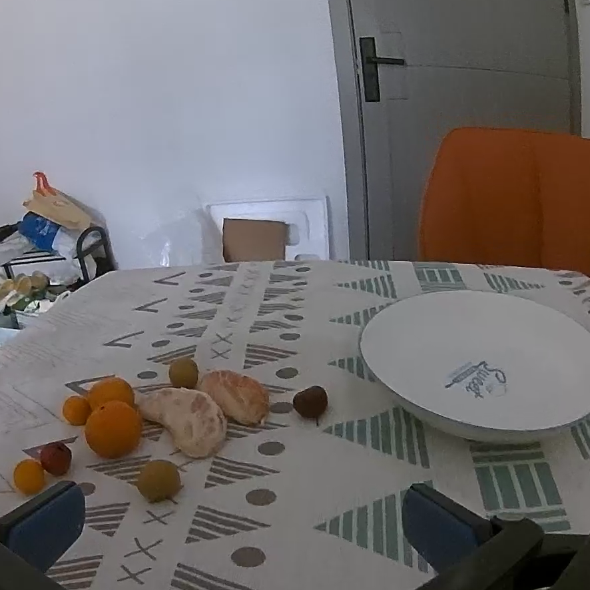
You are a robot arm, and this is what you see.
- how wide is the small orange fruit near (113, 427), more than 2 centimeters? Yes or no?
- Yes.
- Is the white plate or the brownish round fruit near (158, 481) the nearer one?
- The brownish round fruit.
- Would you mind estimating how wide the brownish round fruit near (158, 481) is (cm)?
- 2.9 centimeters.
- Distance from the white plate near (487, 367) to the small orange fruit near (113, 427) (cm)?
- 30.1 centimeters.
